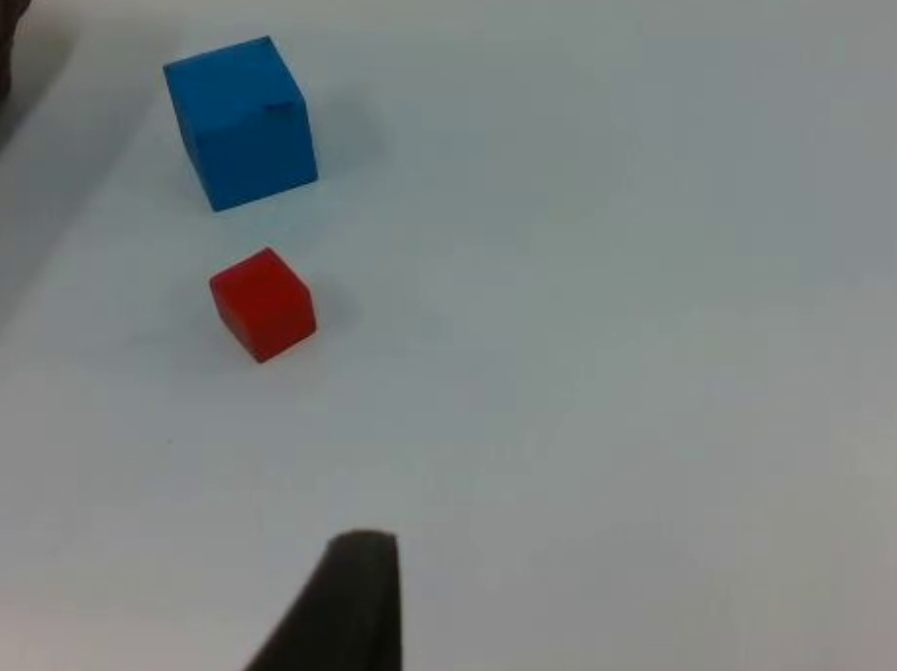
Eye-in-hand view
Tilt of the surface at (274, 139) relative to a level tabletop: 88°
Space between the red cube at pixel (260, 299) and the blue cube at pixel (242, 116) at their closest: 0.055 metres
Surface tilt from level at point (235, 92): 0°
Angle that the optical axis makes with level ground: 52°
